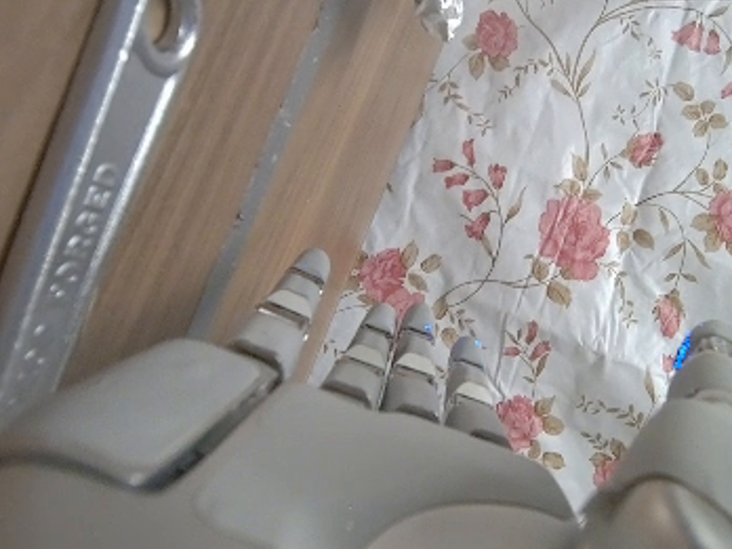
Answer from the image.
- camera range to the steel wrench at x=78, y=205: 120 millimeters
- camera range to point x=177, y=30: 131 millimeters
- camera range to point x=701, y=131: 462 millimeters
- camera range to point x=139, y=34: 119 millimeters
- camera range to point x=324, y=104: 248 millimeters
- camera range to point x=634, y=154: 469 millimeters
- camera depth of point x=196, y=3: 130 millimeters
